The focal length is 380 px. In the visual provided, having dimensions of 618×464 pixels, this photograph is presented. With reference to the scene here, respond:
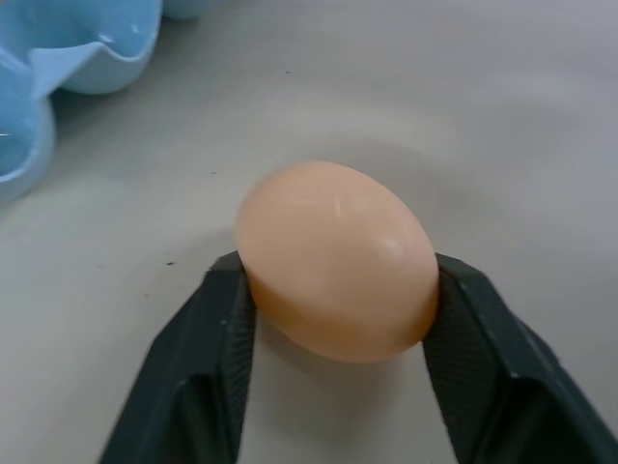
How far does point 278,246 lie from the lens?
79 millimetres

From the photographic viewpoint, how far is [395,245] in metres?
0.077

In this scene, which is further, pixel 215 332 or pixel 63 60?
pixel 63 60

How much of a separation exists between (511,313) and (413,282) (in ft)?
0.059

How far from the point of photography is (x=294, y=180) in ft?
0.281

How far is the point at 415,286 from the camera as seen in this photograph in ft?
0.251

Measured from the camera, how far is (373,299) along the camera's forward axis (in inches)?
2.91

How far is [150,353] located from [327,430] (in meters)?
0.040

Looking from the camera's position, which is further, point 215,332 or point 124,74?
point 124,74

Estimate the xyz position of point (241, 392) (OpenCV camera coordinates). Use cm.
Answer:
(-1.3, 3.0, 7.2)

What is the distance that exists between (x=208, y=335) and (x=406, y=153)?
0.094 m

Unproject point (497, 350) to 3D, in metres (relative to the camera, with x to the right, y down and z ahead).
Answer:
(0.031, 0.019, 0.062)

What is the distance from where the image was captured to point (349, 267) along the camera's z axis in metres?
0.075

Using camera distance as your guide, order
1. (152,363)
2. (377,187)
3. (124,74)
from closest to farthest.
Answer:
(152,363) < (377,187) < (124,74)

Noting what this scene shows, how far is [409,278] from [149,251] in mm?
71

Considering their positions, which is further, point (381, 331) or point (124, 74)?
point (124, 74)

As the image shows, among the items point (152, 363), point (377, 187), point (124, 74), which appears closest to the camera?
point (152, 363)

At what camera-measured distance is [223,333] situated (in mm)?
64

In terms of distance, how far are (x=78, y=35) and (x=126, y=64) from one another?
29 mm

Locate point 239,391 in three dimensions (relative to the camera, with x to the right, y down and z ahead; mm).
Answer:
(-13, 29, 70)

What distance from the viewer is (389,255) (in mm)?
76

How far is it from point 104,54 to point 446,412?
0.396 feet

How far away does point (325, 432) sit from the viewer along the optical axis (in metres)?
0.080
